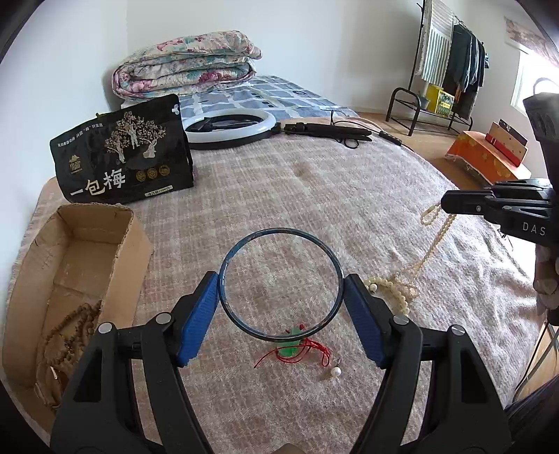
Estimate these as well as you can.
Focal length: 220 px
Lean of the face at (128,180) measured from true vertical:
16°
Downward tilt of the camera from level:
47°
